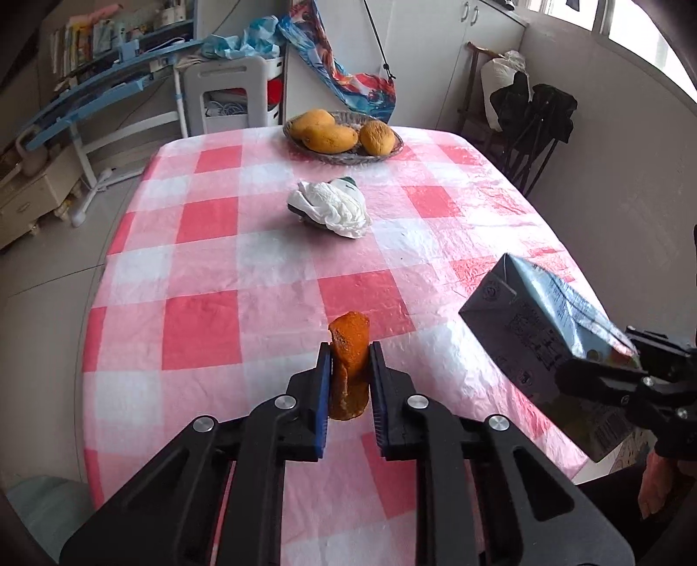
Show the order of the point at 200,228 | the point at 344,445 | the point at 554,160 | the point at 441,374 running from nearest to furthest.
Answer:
the point at 344,445 → the point at 441,374 → the point at 200,228 → the point at 554,160

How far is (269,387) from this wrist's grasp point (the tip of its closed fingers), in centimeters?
5.0

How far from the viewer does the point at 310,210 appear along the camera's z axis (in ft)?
0.583

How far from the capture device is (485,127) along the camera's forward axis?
0.972 meters

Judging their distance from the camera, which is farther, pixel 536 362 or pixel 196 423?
pixel 536 362

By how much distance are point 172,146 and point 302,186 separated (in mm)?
250

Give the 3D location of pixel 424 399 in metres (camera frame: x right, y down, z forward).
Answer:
(0.025, 0.037, 0.078)

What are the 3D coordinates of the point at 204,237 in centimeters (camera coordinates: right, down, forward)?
(-11.7, -3.8, 19.6)

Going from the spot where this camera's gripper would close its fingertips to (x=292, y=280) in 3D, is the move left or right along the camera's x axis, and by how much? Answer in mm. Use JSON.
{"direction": "left", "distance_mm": 37}

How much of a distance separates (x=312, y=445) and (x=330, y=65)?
1132 mm

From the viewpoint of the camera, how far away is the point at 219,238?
0.198 m

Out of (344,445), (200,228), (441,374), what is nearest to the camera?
(344,445)

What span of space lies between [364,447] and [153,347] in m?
0.142

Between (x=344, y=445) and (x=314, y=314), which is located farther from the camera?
(x=314, y=314)

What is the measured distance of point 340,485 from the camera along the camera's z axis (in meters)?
0.111

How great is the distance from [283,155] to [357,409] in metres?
0.277

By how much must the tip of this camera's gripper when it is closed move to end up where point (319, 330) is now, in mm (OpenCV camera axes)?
(-16, -6, 35)

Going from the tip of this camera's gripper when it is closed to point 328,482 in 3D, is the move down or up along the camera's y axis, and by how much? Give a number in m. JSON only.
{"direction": "down", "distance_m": 0.069}

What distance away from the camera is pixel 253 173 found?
25.5 centimetres

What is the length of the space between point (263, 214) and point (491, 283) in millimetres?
185

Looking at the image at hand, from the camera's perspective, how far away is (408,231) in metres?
0.231

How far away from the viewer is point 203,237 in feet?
0.642

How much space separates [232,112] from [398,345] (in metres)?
1.111

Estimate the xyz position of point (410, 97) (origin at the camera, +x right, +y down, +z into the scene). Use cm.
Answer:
(30.0, -87.9, 102.5)

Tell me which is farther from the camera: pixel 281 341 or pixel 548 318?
pixel 281 341

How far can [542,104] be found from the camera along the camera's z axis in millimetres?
628

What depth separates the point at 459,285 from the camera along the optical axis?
202mm
